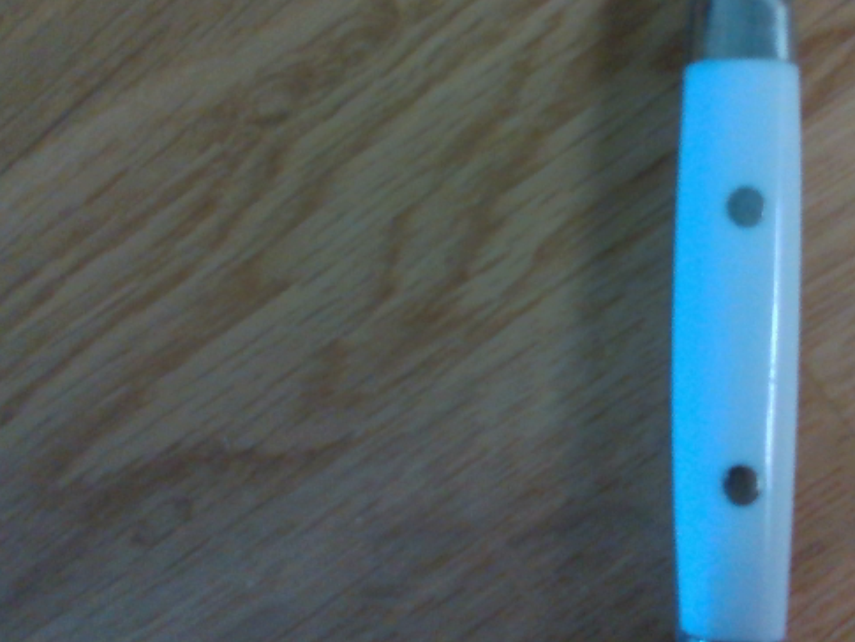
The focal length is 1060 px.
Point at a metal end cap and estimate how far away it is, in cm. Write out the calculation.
Pixel: (744, 20)
Edge pixels: (693, 13), (790, 13)
Span in the image = 790 - 693 = 97 px
Physical span ≈ 1.2 cm
Depth = focal length · physical span / span in the image = 1060 · 1.2 / 97 = 13.1 cm
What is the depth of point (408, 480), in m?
0.148
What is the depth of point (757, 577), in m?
0.133
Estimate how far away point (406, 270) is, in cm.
14.9
